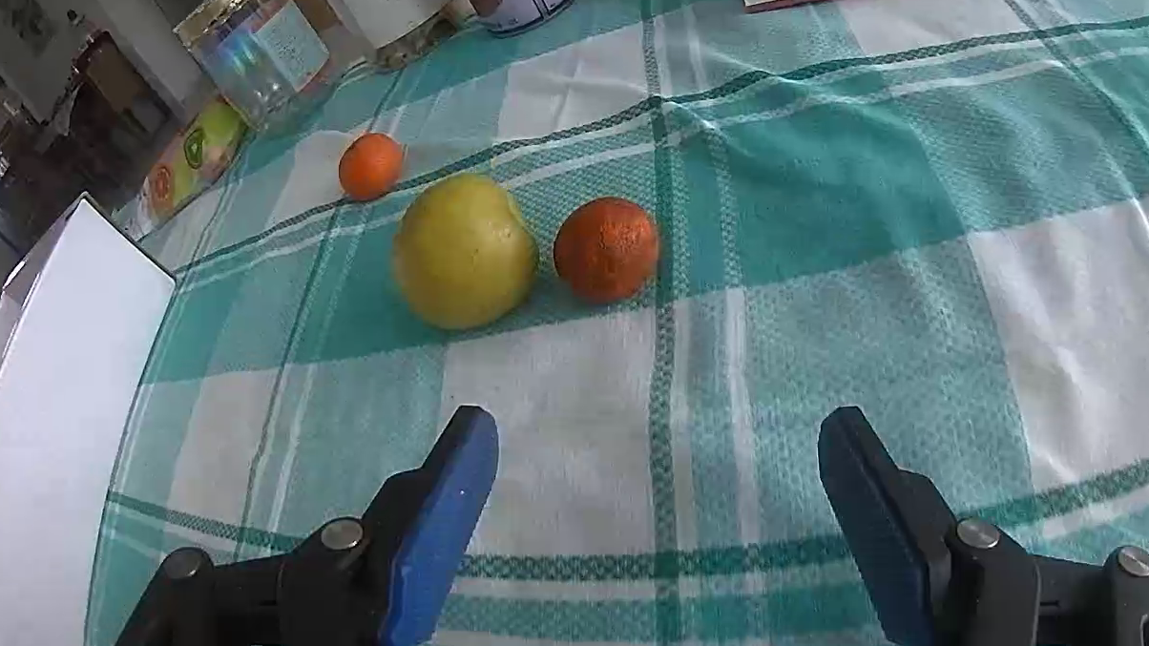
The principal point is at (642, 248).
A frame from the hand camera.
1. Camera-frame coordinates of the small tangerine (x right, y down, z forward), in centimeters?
(-13.8, -4.7, 26.0)
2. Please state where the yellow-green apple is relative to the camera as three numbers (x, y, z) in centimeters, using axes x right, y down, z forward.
(-5.6, -0.4, 17.0)
